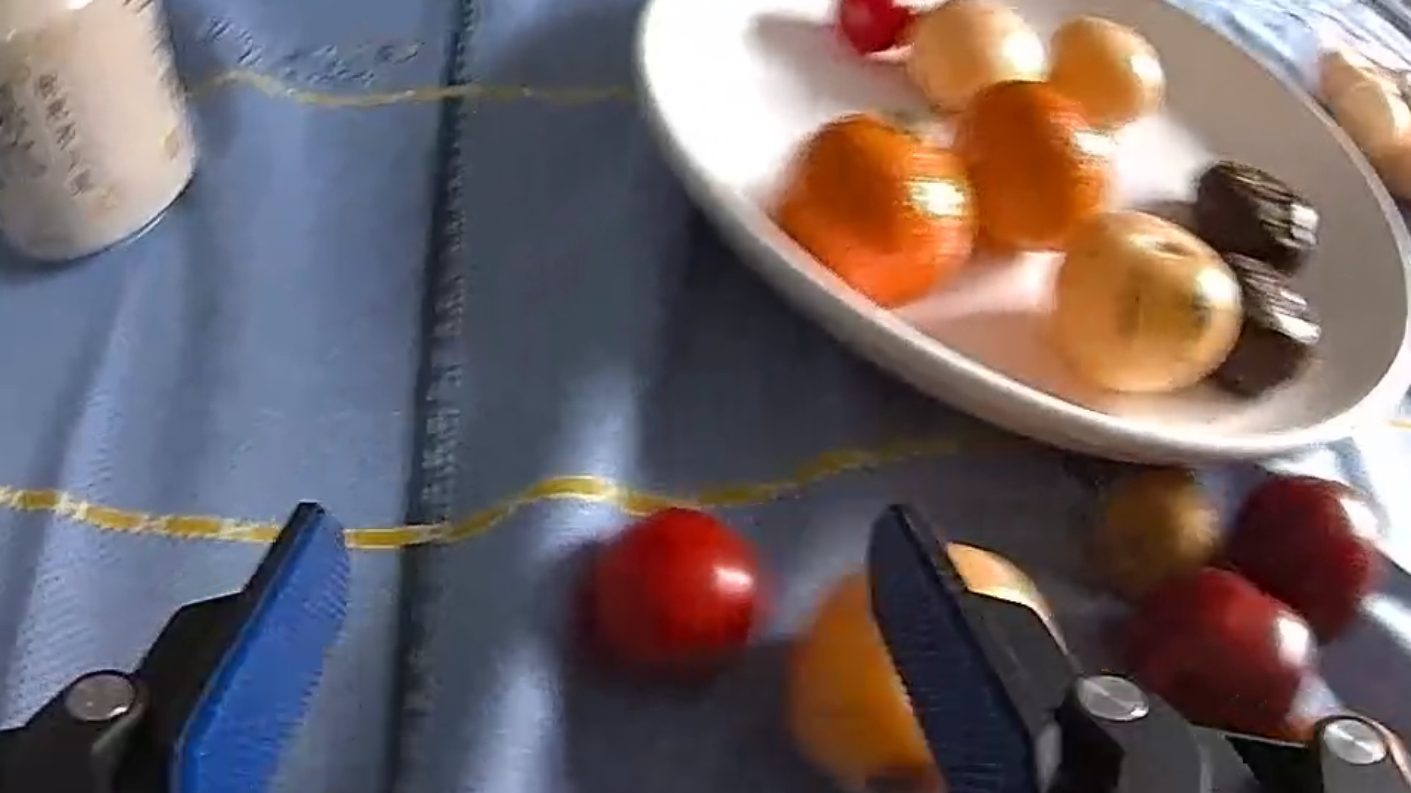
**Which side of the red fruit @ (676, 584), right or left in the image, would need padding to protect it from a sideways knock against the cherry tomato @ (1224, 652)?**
right

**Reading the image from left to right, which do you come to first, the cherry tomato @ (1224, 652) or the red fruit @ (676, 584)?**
the red fruit

